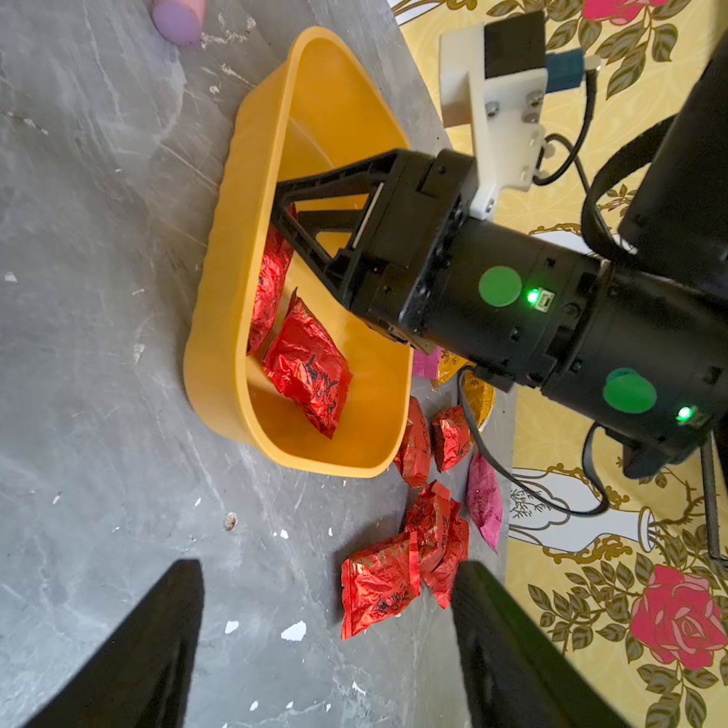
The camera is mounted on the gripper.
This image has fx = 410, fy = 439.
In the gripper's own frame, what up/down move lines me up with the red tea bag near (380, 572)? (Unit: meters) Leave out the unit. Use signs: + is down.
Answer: 0.216
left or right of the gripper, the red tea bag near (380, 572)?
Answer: right
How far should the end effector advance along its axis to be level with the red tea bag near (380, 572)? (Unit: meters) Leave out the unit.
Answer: 0.162
